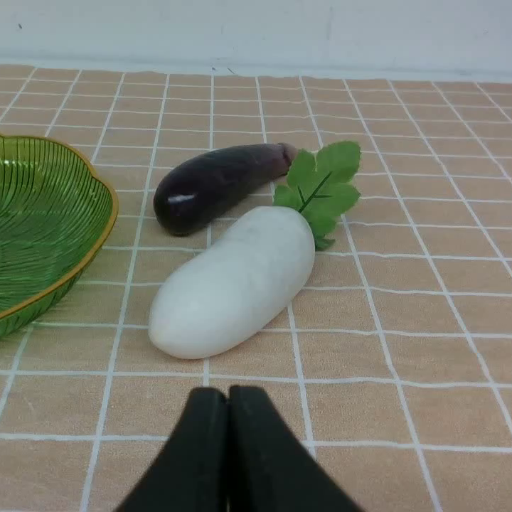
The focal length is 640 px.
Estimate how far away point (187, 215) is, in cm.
42.0
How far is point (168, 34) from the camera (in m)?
0.699
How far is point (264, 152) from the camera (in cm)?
47.9
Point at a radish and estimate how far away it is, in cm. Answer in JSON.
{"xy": [229, 290], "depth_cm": 31.5}
